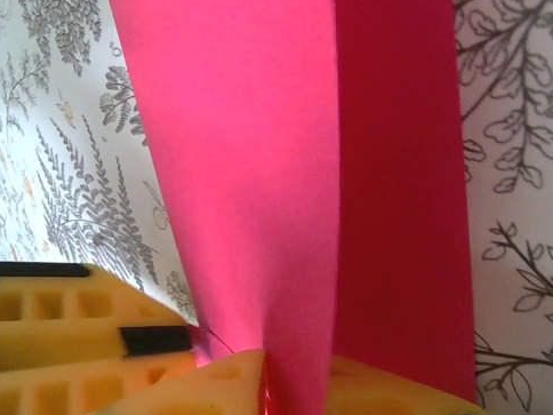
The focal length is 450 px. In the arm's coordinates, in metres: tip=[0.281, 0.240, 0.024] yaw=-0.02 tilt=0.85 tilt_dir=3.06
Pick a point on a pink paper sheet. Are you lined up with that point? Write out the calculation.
Pink paper sheet: at (303, 212)
Spot straight below the gripper: (326, 337)
Offset right in the picture ≈ 0.003 m
Offset up in the picture ≈ 0.036 m
Picture right, in the arm's axes = (cos(yaw), sin(yaw)) = (cos(-0.02), sin(-0.02)) = (1.000, -0.020)
Picture up, in the arm's axes = (-sin(yaw), cos(yaw)) = (0.020, 1.000)
Move = offset right × picture right + offset up × picture up = 0.003 × (1.000, -0.020) + 0.036 × (0.020, 1.000) = (0.004, 0.036) m
New position = tip + move = (0.281, 0.240) + (0.004, 0.036) = (0.285, 0.276) m
Distance to move = √(0.004² + 0.036²) = 0.036 m
Lined up (within 0.02 m)? 0.036 ≥ 0.02, so no
